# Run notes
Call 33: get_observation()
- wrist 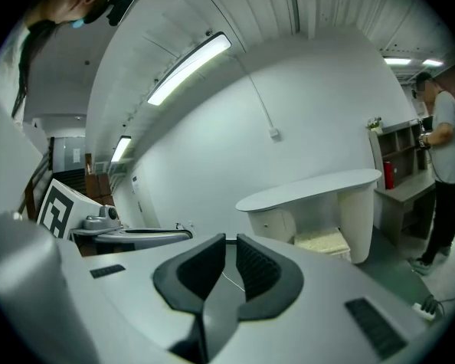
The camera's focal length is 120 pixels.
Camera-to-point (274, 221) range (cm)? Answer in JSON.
{"value_cm": 77.5}
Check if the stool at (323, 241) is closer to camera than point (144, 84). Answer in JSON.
{"value": true}
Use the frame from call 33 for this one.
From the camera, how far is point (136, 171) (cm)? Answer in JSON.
{"value_cm": 252.3}
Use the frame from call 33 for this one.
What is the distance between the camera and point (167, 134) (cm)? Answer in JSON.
{"value_cm": 178.2}
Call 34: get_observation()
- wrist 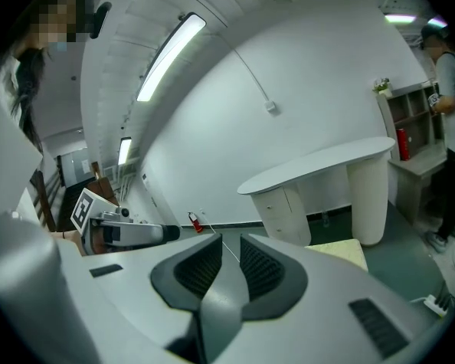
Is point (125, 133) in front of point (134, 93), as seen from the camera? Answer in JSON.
{"value": false}
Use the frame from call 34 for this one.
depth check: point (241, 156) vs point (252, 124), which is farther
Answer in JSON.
{"value": "point (241, 156)"}
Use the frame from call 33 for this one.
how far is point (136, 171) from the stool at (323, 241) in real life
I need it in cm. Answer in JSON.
{"value_cm": 357.5}
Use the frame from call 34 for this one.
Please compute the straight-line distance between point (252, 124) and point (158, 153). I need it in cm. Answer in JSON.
{"value_cm": 191.0}
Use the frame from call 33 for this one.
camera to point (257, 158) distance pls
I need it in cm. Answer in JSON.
{"value_cm": 124.6}
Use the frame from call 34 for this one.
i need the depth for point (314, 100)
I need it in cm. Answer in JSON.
{"value_cm": 67.0}
